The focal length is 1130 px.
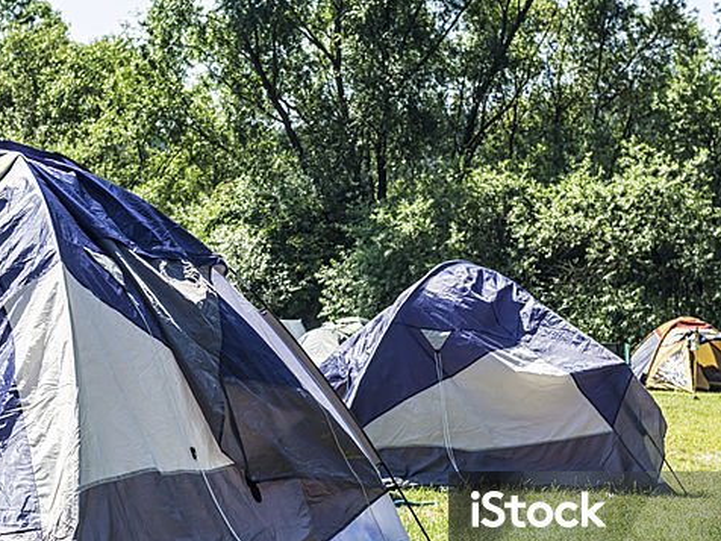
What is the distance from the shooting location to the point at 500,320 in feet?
29.3

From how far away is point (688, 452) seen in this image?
11.4 m

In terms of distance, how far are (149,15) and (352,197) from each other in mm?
6328

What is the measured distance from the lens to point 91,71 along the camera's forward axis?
34166mm

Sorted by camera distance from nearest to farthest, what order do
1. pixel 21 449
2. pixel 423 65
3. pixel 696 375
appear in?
pixel 21 449 → pixel 696 375 → pixel 423 65

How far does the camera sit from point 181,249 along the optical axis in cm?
571

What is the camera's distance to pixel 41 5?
38454 mm

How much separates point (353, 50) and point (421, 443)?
16.5 meters

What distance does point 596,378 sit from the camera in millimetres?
8664

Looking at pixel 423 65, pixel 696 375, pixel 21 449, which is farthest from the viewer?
pixel 423 65

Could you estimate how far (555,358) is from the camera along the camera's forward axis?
28.6ft

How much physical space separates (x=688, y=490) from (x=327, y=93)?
17.5 metres

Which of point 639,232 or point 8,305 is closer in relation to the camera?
point 8,305

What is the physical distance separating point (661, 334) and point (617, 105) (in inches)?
323

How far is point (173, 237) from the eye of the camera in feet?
18.8

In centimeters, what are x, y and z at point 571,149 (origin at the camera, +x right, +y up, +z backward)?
(486, 277, -2662)

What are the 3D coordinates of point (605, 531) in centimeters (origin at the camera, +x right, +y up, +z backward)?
(158, -169, -728)

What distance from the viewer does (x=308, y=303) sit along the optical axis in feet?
84.7

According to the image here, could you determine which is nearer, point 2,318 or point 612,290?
point 2,318

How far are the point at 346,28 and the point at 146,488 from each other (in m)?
20.3

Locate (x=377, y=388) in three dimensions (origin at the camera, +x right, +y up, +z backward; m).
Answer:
(0.13, -0.92, -8.71)

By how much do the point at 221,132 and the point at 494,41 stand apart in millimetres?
6744
